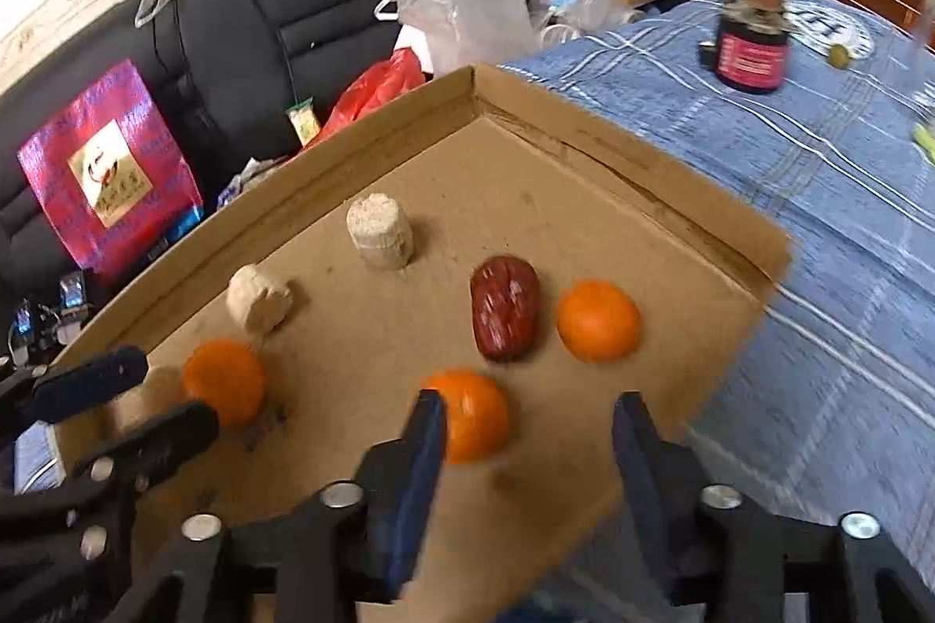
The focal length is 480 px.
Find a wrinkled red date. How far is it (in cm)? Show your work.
Position in the image: (504, 293)
Endpoints: (503, 255), (509, 360)
Apparent size = sqrt((509 - 503)^2 + (360 - 255)^2) = 105 px
True size ≈ 4.1 cm
Depth = focal length * true size / apparent size = 480 * 4.1 / 105 = 18.7 cm
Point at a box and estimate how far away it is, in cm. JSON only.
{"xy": [492, 161], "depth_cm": 26.2}
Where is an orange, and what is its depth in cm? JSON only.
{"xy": [220, 374], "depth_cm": 15.7}
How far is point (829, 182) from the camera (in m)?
0.246
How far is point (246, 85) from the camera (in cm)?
77.7
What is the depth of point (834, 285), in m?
0.205
